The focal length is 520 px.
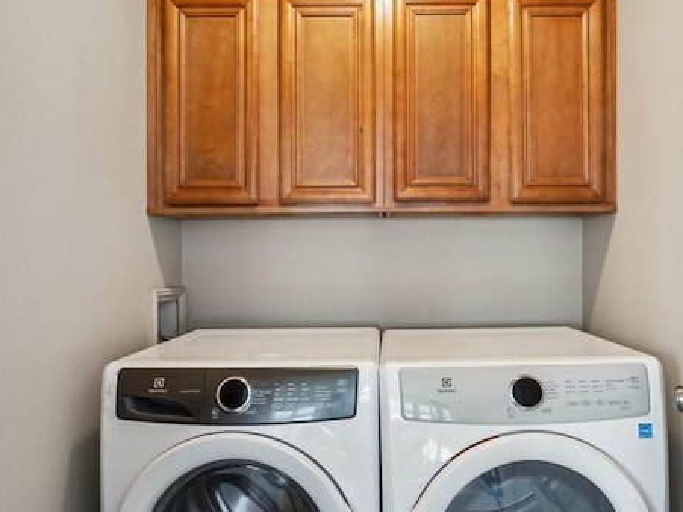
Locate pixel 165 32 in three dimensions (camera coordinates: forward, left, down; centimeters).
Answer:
(173, 56, -71)

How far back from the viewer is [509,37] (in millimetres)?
1648

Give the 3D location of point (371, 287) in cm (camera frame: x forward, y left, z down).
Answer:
(199, -12, 12)

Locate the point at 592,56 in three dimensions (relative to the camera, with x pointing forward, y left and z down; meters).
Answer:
(1.63, -0.81, -0.64)

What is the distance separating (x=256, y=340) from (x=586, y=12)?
58.0 inches

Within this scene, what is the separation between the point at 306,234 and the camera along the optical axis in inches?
79.2

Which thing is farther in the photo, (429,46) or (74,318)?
(429,46)

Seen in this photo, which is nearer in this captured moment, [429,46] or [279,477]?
[279,477]

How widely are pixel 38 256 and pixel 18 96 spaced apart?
334mm

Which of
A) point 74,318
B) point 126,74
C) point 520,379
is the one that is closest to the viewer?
point 520,379

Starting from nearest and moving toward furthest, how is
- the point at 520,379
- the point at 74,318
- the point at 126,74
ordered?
1. the point at 520,379
2. the point at 74,318
3. the point at 126,74

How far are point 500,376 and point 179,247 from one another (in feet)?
4.46

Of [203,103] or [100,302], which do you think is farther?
[203,103]

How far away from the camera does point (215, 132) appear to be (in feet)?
5.65

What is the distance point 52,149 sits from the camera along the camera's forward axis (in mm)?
1242

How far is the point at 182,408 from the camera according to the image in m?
1.17

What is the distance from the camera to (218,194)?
1714 mm

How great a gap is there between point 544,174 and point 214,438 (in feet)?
4.13

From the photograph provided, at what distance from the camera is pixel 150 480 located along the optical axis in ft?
3.70

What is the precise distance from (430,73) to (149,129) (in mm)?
924

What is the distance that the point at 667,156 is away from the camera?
1.29 metres

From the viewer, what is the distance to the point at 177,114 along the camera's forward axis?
1.73 metres

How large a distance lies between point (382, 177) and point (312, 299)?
574mm
